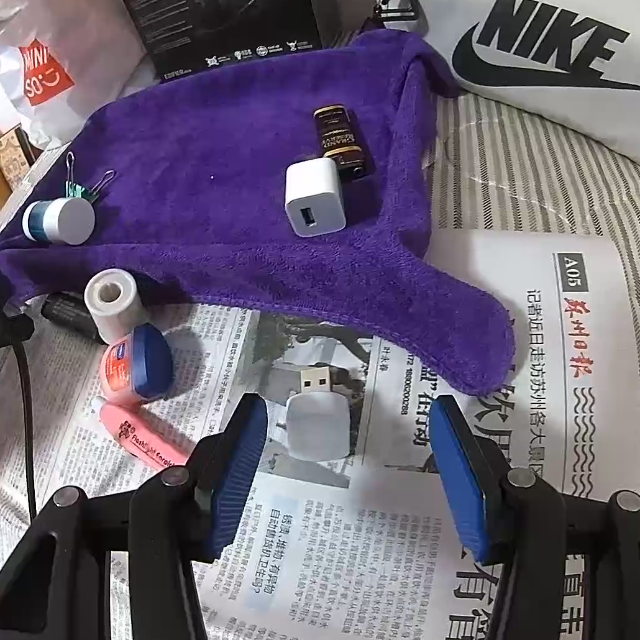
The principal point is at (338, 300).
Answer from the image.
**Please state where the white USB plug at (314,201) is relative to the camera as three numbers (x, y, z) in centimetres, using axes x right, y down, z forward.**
(-1.6, -4.8, 17.3)

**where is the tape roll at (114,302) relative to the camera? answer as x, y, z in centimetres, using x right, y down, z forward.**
(-11.2, -0.2, 15.7)

